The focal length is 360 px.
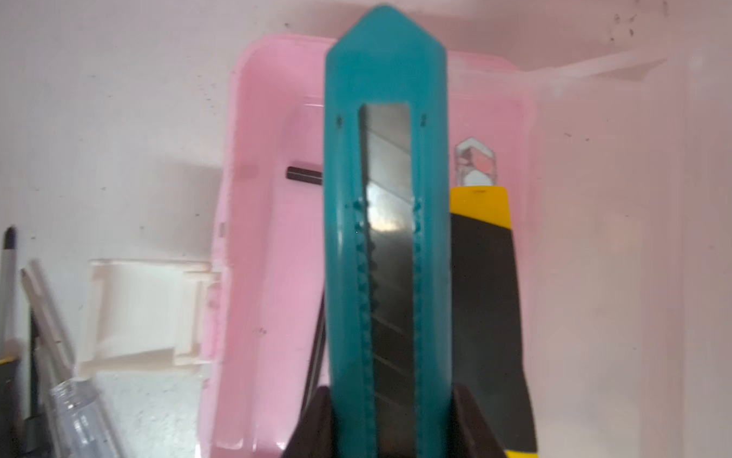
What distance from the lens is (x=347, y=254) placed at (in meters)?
0.079

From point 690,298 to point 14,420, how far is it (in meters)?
0.447

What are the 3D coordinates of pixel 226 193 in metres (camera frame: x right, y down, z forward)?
(-0.066, -0.017, 0.179)

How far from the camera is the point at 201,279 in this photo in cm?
18.2

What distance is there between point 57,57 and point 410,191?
297mm

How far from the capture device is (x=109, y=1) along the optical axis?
0.250m

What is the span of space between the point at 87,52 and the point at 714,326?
18.72 inches

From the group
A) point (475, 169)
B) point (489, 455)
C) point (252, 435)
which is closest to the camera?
point (489, 455)

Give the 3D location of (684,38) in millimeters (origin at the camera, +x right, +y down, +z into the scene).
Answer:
(244, -136, 252)

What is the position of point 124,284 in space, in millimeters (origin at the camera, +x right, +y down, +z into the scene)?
(-110, 23, 176)

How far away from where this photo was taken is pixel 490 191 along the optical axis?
0.534 ft

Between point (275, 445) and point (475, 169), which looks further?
point (275, 445)

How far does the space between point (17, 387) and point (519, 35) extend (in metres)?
0.396

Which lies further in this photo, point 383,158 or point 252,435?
point 252,435

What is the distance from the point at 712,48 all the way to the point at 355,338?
0.352 m

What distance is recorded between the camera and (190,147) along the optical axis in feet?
0.821

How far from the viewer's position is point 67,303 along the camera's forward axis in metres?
0.250

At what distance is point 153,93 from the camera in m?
0.250

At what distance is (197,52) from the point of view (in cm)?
25.1

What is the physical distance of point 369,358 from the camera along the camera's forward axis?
0.269 feet

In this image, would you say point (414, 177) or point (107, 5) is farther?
point (107, 5)

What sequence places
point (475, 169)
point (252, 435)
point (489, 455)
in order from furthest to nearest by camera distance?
point (252, 435) → point (475, 169) → point (489, 455)

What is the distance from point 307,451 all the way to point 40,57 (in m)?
0.310
